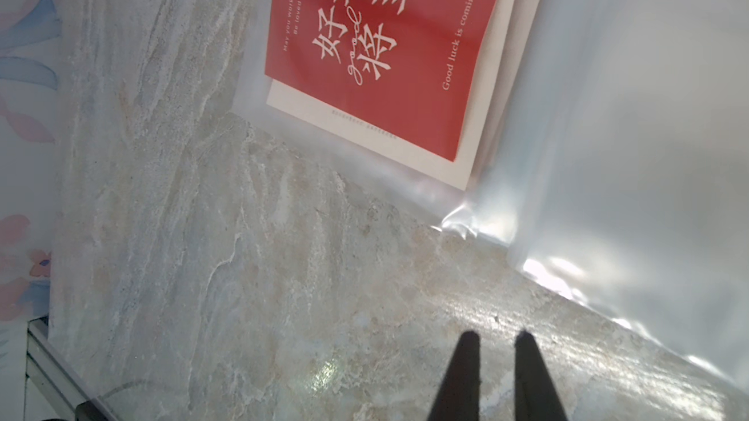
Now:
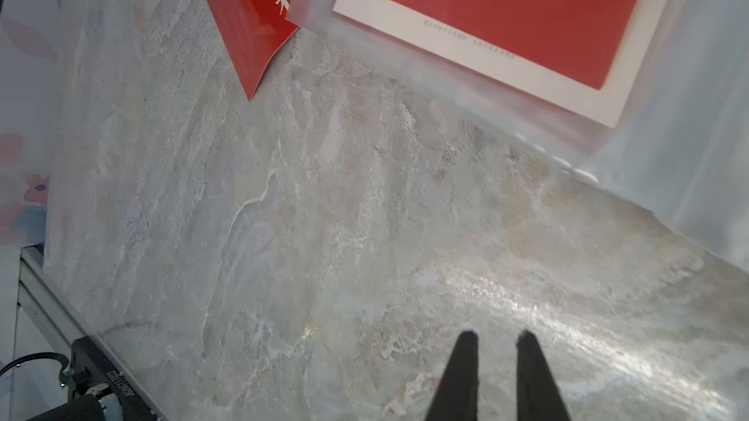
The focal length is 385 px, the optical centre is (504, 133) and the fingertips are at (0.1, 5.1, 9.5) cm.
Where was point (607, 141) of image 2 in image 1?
[465, 201]
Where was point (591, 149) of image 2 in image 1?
[455, 207]
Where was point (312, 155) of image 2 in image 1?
[268, 219]
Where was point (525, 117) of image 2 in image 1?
[412, 183]
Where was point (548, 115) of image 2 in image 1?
[427, 181]
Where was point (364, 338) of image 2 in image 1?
[318, 377]
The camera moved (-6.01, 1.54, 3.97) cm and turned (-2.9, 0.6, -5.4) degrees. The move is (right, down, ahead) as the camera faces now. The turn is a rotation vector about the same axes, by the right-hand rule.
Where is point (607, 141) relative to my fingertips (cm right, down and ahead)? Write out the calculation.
In image 1: (465, 201)
Lens distortion: small
Corrected for the turn = (465, 201) rotated by (2.9, -0.6, 5.4) degrees = (456, 177)
Disparity in x = 456 − 607 = -151 px
Pixels from centre = 456 − 504 = -48 px
Depth = (focal length × move right − pixels from centre × move ahead) ÷ disparity = (385 × (-6.01) − (-48) × 3.97) ÷ (-151) = (-2313.85 − (-190.56)) ÷ (-151) = -2123.29 ÷ (-151) = 14.1 cm
Right of the camera = (x − centre x) × depth ÷ focal length = (607 − 504) × 14.1 ÷ 385 = 3.8 cm
Down from the camera = (y − centre y) × depth ÷ focal length = (141 − 133) × 14.1 ÷ 385 = 0.3 cm
Offset = (right, down, depth) − fingertips = (3.8, 0.3, 14.1) − (0.1, 5.1, 9.5) = (3.7, -4.8, 4.6) cm
Is that point where the fingertips would close? no
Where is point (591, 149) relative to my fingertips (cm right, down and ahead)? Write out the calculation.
In image 1: (455, 207)
Lens distortion: small
Corrected for the turn = (455, 207) rotated by (2.9, -0.6, 5.4) degrees = (446, 182)
Disparity in x = 446 − 591 = -145 px
Pixels from centre = 446 − 504 = -58 px
Depth = (focal length × move right − pixels from centre × move ahead) ÷ disparity = (385 × (-6.01) − (-58) × 3.97) ÷ (-145) = (-2313.85 − (-230.26)) ÷ (-145) = -2083.59 ÷ (-145) = 14.4 cm
Right of the camera = (x − centre x) × depth ÷ focal length = (591 − 504) × 14.4 ÷ 385 = 3.3 cm
Down from the camera = (y − centre y) × depth ÷ focal length = (149 − 133) × 14.4 ÷ 385 = 0.6 cm
Offset = (right, down, depth) − fingertips = (3.3, 0.6, 14.4) − (0.1, 5.1, 9.5) = (3.2, -4.5, 4.9) cm
Is that point where the fingertips would close? no
